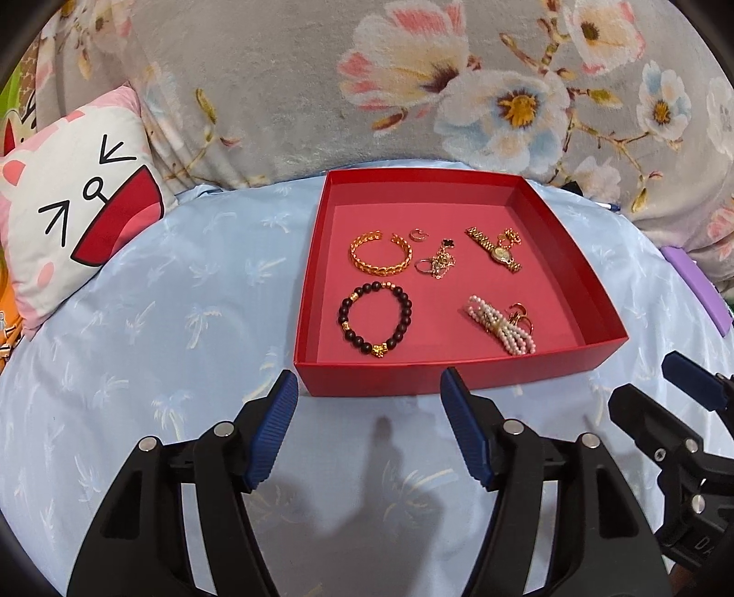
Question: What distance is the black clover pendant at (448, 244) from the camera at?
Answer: 27.9 cm

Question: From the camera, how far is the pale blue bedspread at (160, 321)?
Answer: 22.7 cm

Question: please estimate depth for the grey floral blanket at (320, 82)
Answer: 30.8 cm

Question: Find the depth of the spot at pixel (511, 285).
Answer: 24.3 cm

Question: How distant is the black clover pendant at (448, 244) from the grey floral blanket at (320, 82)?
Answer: 29.0 cm

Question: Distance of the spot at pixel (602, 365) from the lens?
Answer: 18.4 cm

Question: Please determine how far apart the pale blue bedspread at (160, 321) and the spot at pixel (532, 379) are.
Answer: 33.4 cm

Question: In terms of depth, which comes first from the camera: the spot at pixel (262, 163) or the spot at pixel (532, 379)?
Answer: the spot at pixel (532, 379)

